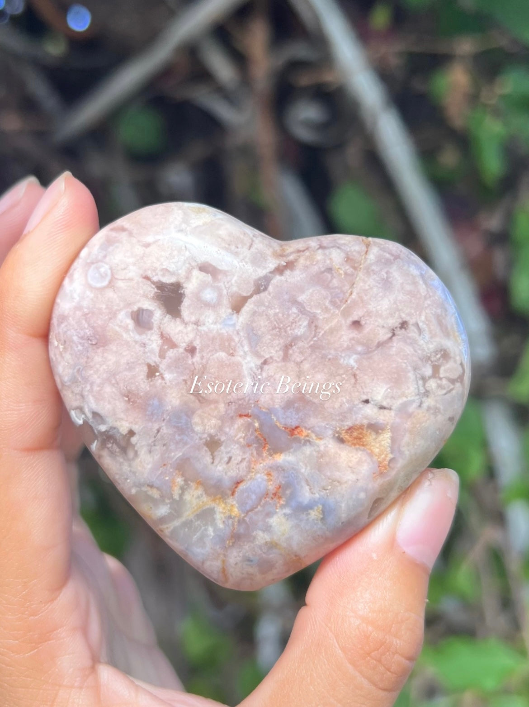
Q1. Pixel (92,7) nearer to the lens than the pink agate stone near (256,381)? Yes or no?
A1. No.

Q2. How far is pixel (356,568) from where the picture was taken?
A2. 5.1 inches.

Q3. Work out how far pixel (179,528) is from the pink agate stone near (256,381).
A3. 1.0 inches.

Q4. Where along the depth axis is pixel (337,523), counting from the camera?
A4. 5.2 inches.

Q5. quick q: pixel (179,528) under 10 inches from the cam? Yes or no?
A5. Yes.

